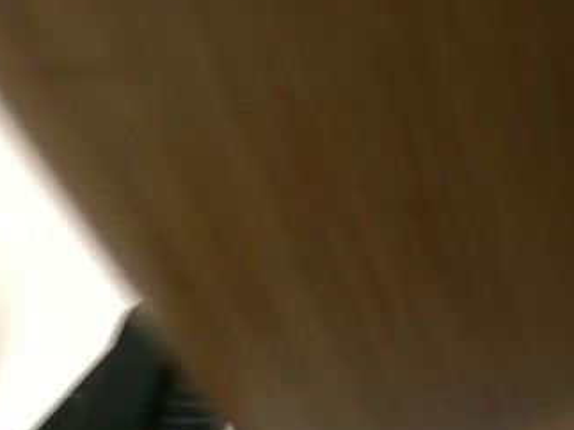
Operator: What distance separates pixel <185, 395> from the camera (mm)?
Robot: I'd say 70 mm.
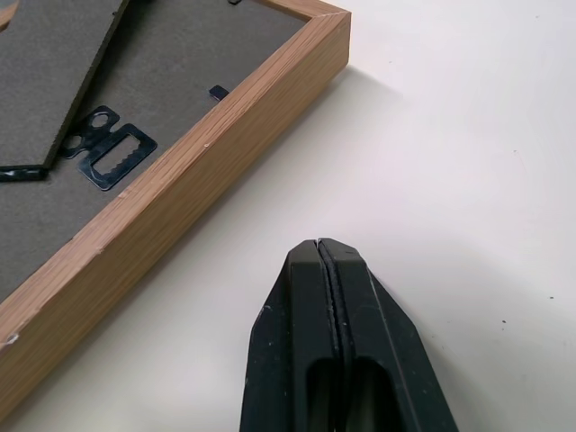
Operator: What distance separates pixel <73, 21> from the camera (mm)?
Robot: I'd say 134 mm.
